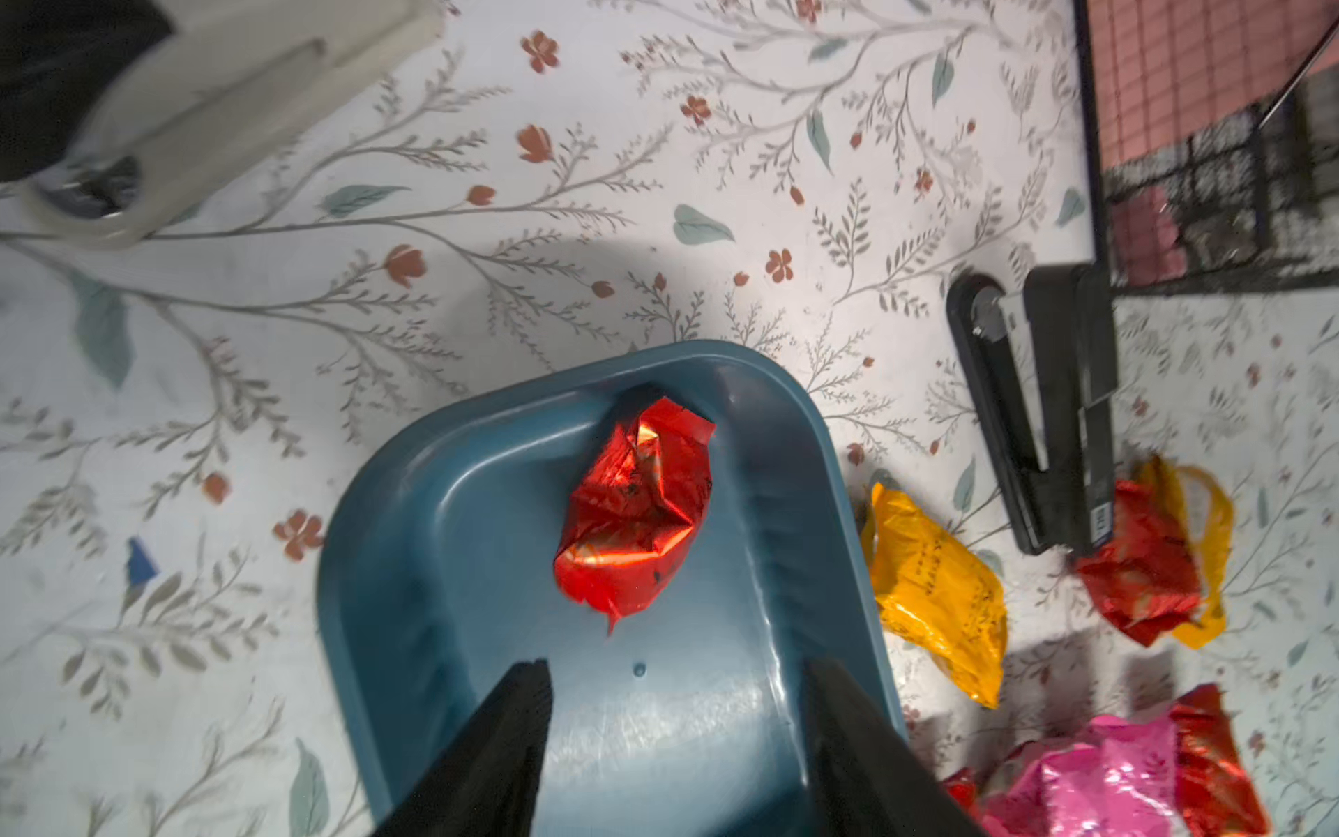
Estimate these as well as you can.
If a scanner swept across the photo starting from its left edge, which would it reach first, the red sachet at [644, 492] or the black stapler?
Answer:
The red sachet
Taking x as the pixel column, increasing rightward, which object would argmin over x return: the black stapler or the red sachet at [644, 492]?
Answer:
The red sachet
